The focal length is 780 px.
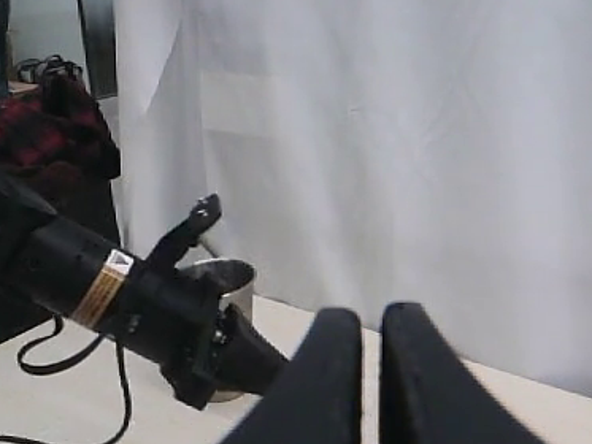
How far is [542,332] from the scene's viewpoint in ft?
2.582

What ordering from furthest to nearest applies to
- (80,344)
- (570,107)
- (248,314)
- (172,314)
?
1. (80,344)
2. (248,314)
3. (570,107)
4. (172,314)

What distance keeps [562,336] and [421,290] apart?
164 millimetres

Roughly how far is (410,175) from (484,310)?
6.42 inches

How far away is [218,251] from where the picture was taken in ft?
3.569

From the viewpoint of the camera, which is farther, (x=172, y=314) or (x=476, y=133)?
(x=476, y=133)

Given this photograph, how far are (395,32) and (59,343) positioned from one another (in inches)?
20.81

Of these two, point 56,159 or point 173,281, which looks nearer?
point 173,281

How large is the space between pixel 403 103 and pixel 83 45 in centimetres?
331.7

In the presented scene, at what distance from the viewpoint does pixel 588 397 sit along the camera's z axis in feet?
2.544

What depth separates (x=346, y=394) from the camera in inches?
3.52

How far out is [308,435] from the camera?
7.9 centimetres

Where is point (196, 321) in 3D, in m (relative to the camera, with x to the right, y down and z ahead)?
(-0.063, 0.063, 0.505)

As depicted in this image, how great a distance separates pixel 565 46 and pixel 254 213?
0.471m

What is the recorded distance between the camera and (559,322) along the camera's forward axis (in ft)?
2.528

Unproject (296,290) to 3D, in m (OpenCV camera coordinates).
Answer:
(0.000, 0.088, 1.009)

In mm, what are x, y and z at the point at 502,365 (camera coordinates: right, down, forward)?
(220, 153, 833)

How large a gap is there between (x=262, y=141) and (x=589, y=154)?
41.0 centimetres

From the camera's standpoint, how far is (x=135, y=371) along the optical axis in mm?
866

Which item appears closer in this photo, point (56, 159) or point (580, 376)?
point (580, 376)

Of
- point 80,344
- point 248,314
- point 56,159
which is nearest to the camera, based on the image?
point 248,314

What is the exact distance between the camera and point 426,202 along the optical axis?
32.60 inches

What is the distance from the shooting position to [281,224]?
3.240ft
